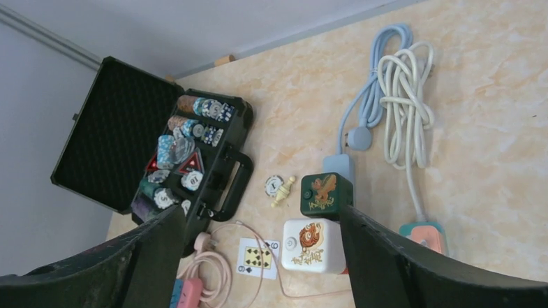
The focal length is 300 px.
1. State whether the green cube at (x=327, y=188) appears left or right of the gripper.
right
2. Should the TCP slide left or right to align with the white cube socket at (x=313, y=253)?
right
3. my fingertips and the card at (x=253, y=260), less than 20 centimetres apart?
no
4. What is the depth gap between the gripper fingertips and the green cube at (x=327, y=188), along the approach direction only?
roughly 15.5 centimetres
